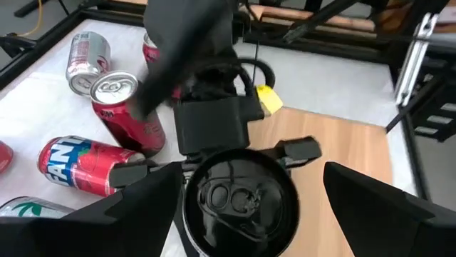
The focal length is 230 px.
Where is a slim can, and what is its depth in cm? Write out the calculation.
Location: (78, 160)
Edges: (82, 189), (95, 141)
Size in the image = √((95 − 82)² + (189 − 141)²) = 50 px
Real size ≈ 6.0 cm
Depth = focal length × real size ÷ size in the image = 230 × 6.0 ÷ 50 = 27.6 cm
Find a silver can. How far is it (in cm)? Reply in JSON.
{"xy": [89, 60], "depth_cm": 38.6}
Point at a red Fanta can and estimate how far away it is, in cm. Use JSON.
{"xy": [7, 153], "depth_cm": 32.9}
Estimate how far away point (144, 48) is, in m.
0.32
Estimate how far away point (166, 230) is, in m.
0.09
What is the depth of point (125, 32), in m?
0.54
